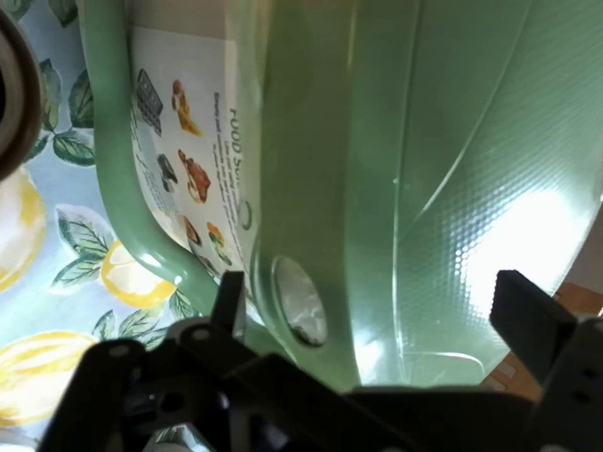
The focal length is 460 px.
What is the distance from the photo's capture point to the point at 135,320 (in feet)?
1.125

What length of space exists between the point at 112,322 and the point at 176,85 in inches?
8.57

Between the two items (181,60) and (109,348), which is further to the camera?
(181,60)

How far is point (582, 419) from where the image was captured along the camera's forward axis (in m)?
0.078

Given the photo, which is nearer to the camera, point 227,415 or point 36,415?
point 227,415

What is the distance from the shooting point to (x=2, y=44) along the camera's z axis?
10.2 centimetres

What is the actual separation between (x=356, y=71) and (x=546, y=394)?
0.264ft

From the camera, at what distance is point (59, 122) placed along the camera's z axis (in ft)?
0.844

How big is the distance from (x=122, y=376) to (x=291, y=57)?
0.284 feet

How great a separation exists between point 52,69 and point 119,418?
226 mm

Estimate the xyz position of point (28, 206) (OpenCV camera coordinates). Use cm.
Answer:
(-15.7, -1.1, 25.9)

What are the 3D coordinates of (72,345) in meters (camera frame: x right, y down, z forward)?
(-0.157, 0.082, 0.310)

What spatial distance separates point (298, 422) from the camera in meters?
0.079

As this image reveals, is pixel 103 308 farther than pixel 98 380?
Yes

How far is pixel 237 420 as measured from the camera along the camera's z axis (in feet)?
0.311

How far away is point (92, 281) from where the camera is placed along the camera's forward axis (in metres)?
0.305

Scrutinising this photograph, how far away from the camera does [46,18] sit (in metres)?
0.237

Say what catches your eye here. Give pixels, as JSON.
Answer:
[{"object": "green handle", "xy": [110, 125]}, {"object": "domed lid", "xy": [445, 156]}, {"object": "oval inset", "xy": [300, 301]}]
